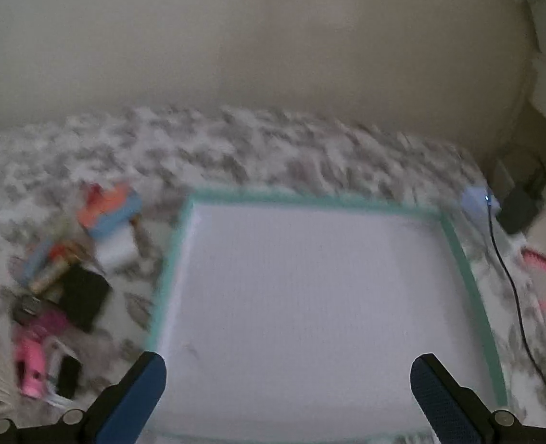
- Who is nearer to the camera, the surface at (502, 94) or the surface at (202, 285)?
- It looks like the surface at (202, 285) is nearer.
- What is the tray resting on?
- The tray is resting on a surface with a mottled grey and white pattern.
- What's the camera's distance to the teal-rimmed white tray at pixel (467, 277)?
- Estimated at 25.5cm.
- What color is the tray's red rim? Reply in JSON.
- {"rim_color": "teal", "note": "The rim is not red."}
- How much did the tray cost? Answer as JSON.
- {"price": null, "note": "The photo can't show what the tray cost."}
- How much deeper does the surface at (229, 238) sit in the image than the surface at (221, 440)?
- By about 13.6cm.
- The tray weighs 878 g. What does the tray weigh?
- The tray weighs 878 g.
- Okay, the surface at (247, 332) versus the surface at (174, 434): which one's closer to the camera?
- The closer one is the surface at (174, 434).
